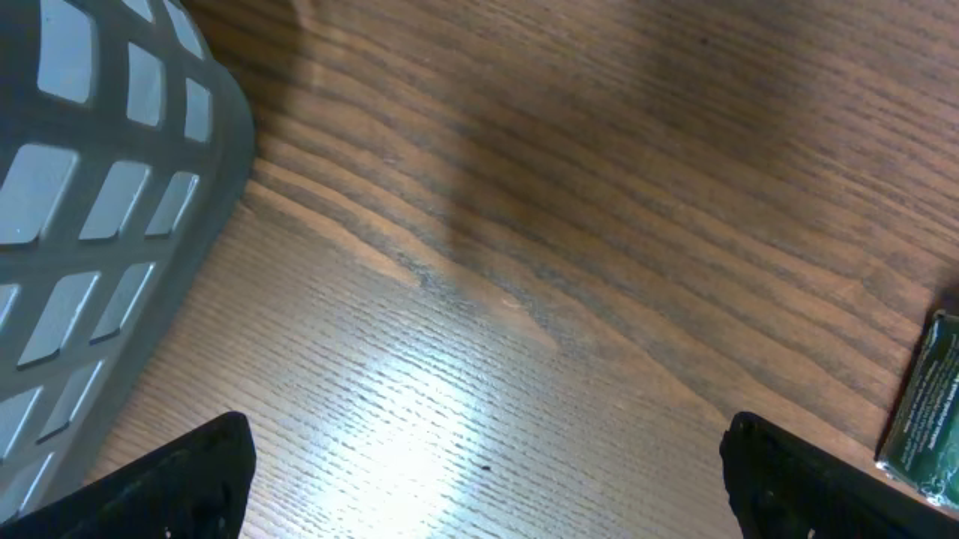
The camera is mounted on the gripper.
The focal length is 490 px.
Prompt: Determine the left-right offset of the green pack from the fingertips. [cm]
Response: right: 15.5 centimetres

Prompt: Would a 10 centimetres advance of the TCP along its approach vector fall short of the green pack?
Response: no

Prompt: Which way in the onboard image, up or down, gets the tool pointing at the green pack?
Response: down

